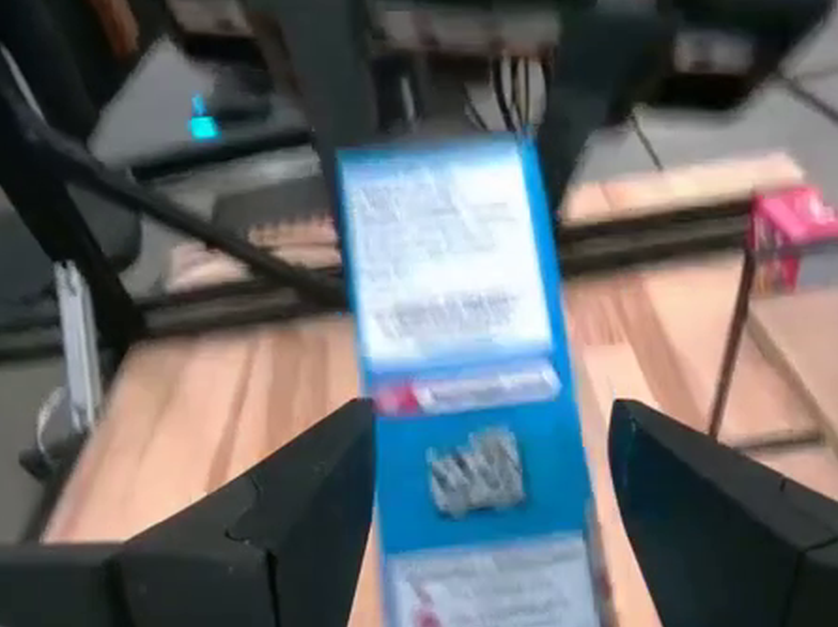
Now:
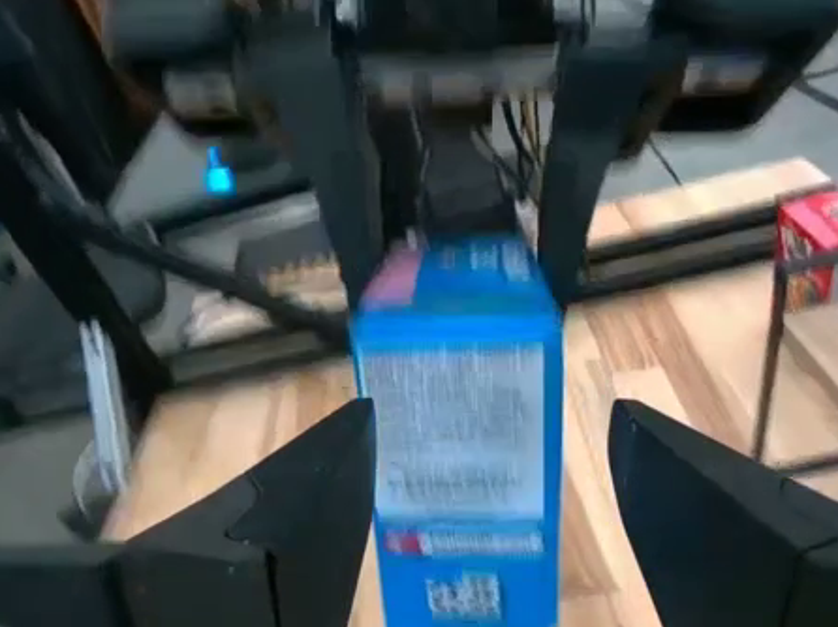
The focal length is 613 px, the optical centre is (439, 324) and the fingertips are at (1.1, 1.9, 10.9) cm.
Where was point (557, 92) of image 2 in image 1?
[554, 52]
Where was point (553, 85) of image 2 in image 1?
[550, 45]
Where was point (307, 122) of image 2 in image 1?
[313, 49]
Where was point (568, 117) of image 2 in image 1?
[565, 74]
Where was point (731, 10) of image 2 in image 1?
out of view
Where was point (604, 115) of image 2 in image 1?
[599, 76]
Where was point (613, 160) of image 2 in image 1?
[600, 127]
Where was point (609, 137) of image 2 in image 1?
[601, 98]
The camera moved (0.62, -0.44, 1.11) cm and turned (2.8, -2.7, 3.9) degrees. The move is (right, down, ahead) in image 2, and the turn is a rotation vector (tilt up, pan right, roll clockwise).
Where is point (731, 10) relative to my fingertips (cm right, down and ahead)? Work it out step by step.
Same point in image 1: out of view, so can't triangulate
Depth by eye: about 14.8 cm
Right of the camera = (x - centre x) * depth / focal length = (731 - 439) * 14.8 / 613 = 7.0 cm
Down from the camera = (y - centre y) * depth / focal length = (10 - 324) * 14.8 / 613 = -7.6 cm
Offset = (right, down, depth) - fingertips = (7.0, -7.6, 14.8) - (1.1, 1.9, 10.9) = (5.9, -9.5, 3.9) cm
Is that point where the fingertips would close? no
